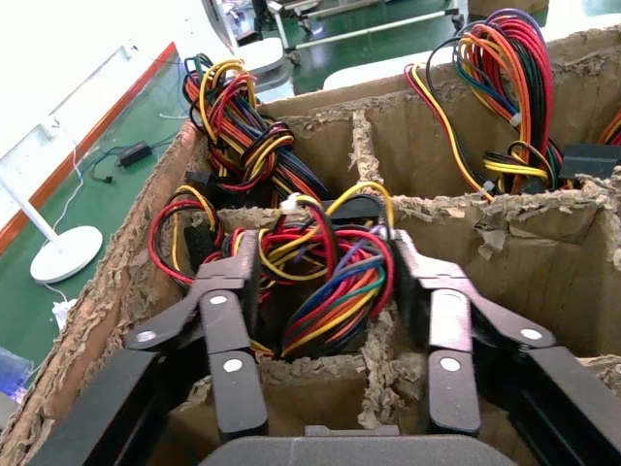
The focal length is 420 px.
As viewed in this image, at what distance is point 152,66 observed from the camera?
373.4 centimetres

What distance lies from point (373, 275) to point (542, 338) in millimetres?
56

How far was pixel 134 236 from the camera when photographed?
0.606 ft

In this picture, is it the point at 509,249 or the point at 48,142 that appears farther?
the point at 48,142

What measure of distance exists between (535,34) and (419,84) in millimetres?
56

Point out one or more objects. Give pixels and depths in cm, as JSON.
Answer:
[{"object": "cardboard box", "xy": [110, 291], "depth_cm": 16.4}, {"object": "power supply", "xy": [330, 291], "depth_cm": 14.4}, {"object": "ragged dividers", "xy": [359, 146], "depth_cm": 22.0}]

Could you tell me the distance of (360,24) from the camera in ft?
10.31

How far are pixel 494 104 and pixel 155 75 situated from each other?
3.94m

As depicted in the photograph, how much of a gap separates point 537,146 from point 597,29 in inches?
2.69

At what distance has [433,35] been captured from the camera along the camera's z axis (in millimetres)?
2721

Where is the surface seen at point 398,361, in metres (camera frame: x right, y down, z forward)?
(0.027, 0.040, 0.131)

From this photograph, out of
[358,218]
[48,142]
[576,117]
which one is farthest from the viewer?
[48,142]

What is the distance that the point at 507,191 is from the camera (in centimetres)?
22.5

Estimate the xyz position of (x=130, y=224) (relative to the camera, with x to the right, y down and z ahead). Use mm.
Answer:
(-82, -4, 190)

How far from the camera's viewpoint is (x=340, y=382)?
133mm

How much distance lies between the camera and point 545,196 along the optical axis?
0.548 ft

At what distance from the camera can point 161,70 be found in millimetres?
3677

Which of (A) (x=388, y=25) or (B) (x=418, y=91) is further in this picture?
(A) (x=388, y=25)
